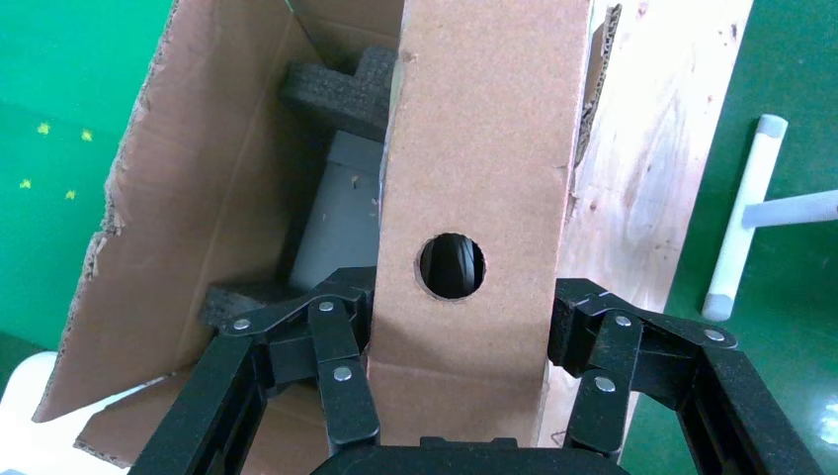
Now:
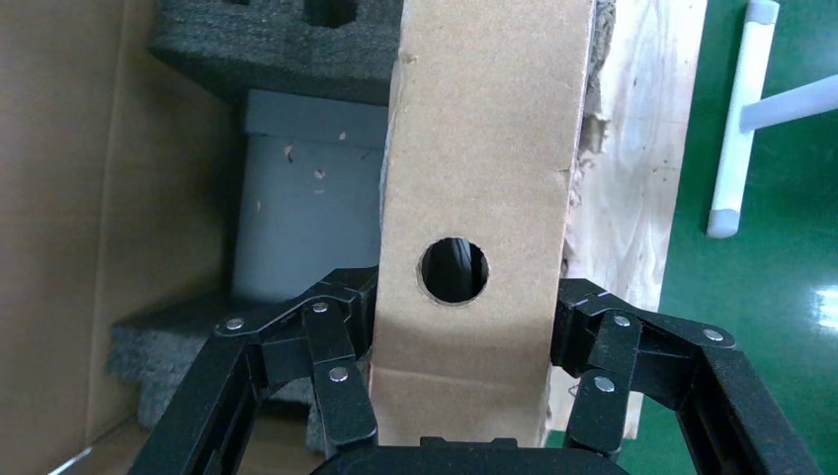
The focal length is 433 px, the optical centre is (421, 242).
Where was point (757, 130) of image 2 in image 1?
[758, 228]
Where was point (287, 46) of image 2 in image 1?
[375, 107]
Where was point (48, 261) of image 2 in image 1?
[190, 228]
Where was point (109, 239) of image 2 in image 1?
[222, 222]
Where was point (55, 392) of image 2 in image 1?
[169, 322]
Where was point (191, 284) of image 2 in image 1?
[259, 268]
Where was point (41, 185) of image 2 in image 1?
[200, 177]
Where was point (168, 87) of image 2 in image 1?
[281, 120]
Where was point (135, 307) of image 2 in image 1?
[224, 275]
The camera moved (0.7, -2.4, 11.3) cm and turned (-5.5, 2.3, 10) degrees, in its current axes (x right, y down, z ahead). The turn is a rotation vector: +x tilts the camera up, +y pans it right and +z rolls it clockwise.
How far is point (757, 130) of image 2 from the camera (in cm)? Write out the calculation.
In image 1: (758, 228)
Lens distortion: small
Without the rotation = (758, 228) rotated by (5.5, -2.3, -10) degrees = (724, 131)
Disparity in x = 724 - 757 = -33 px
Pixels from centre = 724 - 421 = 303 px
Depth = (focal length * move right - pixels from centre * move ahead) / disparity = (433 * 0.7 - 303 * 11.3) / (-33) = (303.1 - 3423.9) / (-33) = -3120.8 / (-33) = 94.6 cm
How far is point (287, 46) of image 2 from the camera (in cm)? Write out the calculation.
In image 1: (375, 107)
Lens distortion: small
Without the rotation = (375, 107) rotated by (5.5, -2.3, -10) degrees = (328, 71)
Disparity in x = 328 - 287 = 41 px
Pixels from centre = 328 - 421 = -93 px
Depth = (focal length * move right - pixels from centre * move ahead) / disparity = (433 * 0.7 - (-93) * 11.3) / 41 = (303.1 - (-1050.9)) / 41 = 1354 / 41 = 33.0 cm
